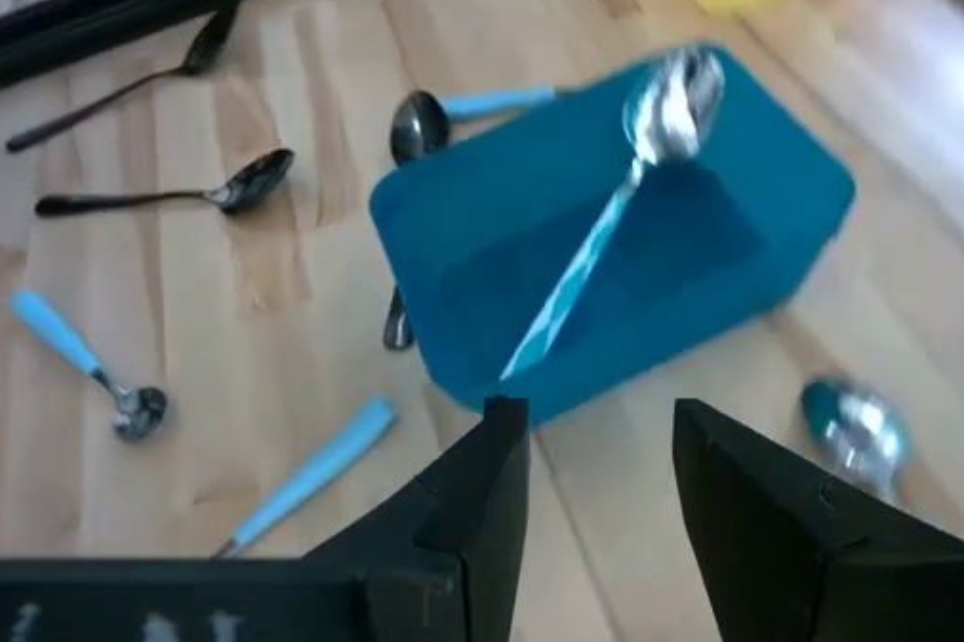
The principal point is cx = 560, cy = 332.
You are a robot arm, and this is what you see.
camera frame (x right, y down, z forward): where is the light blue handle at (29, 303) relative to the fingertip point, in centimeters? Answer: (-32.3, -3.3, 25.5)
